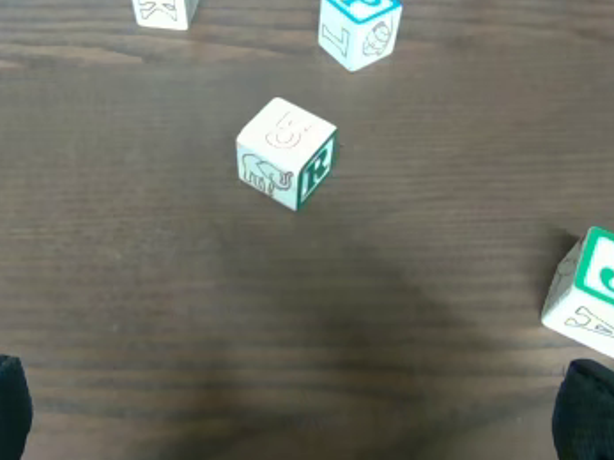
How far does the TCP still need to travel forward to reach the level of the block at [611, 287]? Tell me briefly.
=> Approx. 8.8 centimetres.
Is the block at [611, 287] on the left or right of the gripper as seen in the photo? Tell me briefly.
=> Pretty sure it's right.
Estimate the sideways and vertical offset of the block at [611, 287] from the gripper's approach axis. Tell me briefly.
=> Move the gripper 11.0 centimetres right and 4.4 centimetres down.
